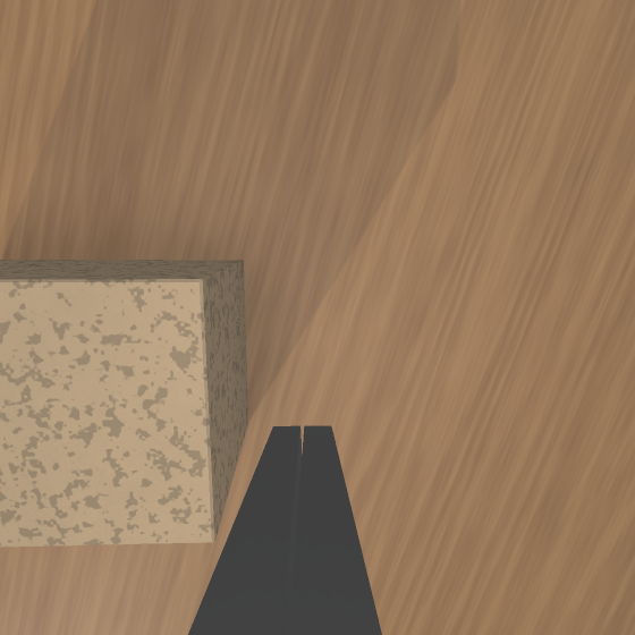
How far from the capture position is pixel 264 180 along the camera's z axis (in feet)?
0.687

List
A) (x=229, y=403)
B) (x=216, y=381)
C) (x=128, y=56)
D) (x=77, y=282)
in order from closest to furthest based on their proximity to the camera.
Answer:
(x=77, y=282) → (x=216, y=381) → (x=229, y=403) → (x=128, y=56)

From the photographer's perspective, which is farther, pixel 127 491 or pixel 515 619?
pixel 515 619

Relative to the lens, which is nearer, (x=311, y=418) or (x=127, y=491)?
(x=127, y=491)

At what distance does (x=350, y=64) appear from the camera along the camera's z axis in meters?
0.201

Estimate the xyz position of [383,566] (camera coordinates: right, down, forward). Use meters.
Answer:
(0.038, 0.144, 0.252)

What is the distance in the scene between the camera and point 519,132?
209mm

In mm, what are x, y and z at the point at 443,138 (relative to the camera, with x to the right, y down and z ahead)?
(61, -85, 209)

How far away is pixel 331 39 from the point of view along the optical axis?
19.9 cm

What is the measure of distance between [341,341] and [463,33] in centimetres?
15.5

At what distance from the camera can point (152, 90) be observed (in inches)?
7.88

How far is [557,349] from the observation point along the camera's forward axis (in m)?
0.231

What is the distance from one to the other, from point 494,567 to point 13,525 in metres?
0.246

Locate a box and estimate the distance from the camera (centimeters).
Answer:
(119, 399), 13.1 centimeters

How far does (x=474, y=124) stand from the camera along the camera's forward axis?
20.8cm

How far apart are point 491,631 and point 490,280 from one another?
213 millimetres

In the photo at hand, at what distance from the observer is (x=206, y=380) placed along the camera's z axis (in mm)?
132

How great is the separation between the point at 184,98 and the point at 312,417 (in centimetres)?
16.9
